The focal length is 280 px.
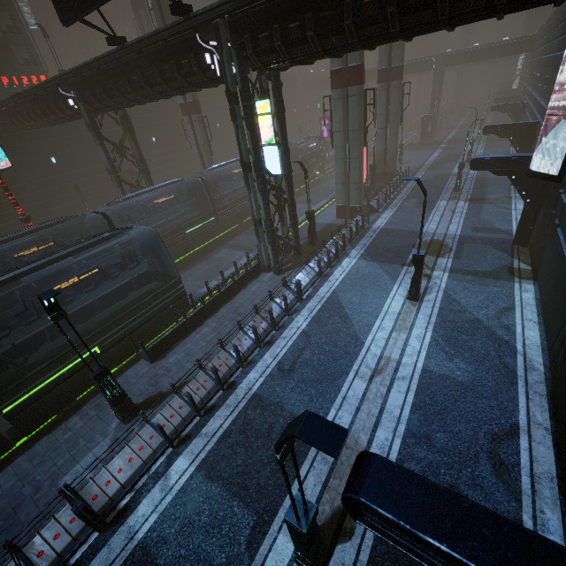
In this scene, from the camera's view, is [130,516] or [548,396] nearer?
[130,516]

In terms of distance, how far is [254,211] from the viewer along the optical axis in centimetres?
1579

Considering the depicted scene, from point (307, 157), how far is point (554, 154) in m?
26.1

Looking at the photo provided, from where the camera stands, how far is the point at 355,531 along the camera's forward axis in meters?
6.78

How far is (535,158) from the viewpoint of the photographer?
1406 cm

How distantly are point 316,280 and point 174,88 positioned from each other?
1259cm

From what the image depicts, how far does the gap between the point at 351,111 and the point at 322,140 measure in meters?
20.4

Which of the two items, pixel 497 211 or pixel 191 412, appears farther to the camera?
pixel 497 211

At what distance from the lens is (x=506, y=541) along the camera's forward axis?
2754 mm

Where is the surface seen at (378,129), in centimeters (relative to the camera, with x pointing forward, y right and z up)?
(2614, 878, 1417)

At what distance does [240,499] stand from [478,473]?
20.8 feet

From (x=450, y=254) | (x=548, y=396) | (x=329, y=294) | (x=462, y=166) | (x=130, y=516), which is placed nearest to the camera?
(x=130, y=516)

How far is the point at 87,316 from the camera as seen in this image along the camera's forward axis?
1346 centimetres

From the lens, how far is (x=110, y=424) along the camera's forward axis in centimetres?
1024

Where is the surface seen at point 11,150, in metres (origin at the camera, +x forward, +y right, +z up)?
(25.83, -24.82, 12.07)

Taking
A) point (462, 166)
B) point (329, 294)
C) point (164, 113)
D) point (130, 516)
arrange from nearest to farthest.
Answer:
point (130, 516)
point (329, 294)
point (462, 166)
point (164, 113)

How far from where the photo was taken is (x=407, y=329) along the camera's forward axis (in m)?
12.1

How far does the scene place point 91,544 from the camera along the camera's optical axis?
7.31m

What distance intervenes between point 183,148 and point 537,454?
149ft

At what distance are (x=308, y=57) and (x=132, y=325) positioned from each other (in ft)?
43.1

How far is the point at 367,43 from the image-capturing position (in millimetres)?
9930

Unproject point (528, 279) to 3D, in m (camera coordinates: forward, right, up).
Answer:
(13.78, 11.95, 0.19)

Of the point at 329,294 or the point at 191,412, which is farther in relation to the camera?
the point at 329,294
